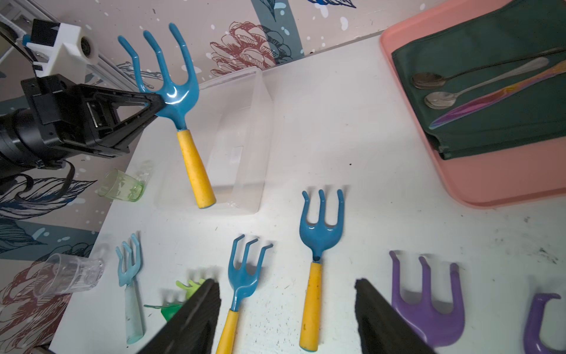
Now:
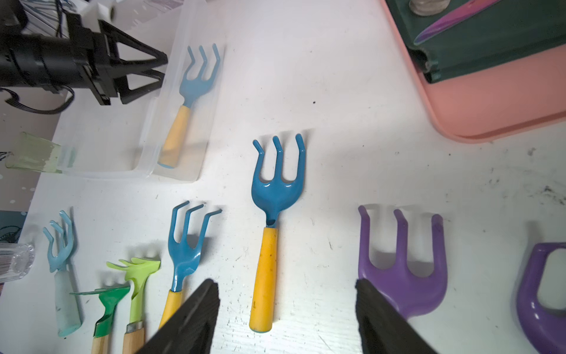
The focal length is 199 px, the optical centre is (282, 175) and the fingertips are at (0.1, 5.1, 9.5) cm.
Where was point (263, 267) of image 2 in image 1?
[311, 295]
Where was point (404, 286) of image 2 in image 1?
[430, 321]
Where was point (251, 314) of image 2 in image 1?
[301, 334]
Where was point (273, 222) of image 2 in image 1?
[318, 258]
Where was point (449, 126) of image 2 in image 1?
[460, 194]
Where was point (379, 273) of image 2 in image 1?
[409, 308]
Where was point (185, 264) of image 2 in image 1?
[243, 288]
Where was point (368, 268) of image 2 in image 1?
[400, 303]
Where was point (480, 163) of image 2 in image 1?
[486, 225]
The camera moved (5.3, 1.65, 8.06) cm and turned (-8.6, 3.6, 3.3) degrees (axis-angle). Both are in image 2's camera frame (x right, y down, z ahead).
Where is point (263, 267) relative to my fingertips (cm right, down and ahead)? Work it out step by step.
Same point in image 1: (311, 295)
Lens distortion: small
Without the rotation = (311, 295) rotated by (8.6, -3.6, -3.3) degrees = (302, 255)
Disparity in x = 302 - 263 = 39 px
Pixels from centre = 302 - 282 = 20 px
Depth = (focal length · move right - pixels from centre · move ahead) / disparity = (199 · 5.3 - 20 · 8.06) / 39 = (1054.7 - 161.2) / 39 = 893.5 / 39 = 22.9 cm
Right of the camera ≈ -2.1 cm
Down from the camera ≈ 9.8 cm
Offset = (right, down, depth) - fingertips = (-2.1, 9.8, 22.9) - (0.1, 5.1, 9.5) = (-2.2, 4.7, 13.4) cm
If I closed now, would that point be between the fingertips? no
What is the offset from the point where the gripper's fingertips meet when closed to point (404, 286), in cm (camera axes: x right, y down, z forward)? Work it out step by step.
Same point in image 1: (430, 321)
Lens distortion: small, but non-square pixels can throw off triangulation
Depth by eye ≈ 17.8 cm
Right of the camera ≈ 11.0 cm
Down from the camera ≈ 9.3 cm
Offset = (right, down, depth) - fingertips = (11.0, 9.3, 17.8) - (0.1, 5.1, 9.5) = (10.9, 4.2, 8.3) cm
If I closed now, would that point be between the fingertips? no
